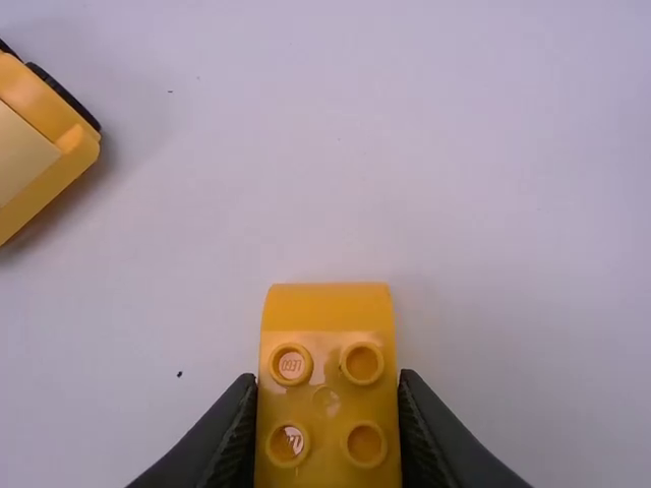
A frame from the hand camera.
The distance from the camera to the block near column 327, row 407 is 3.4in.
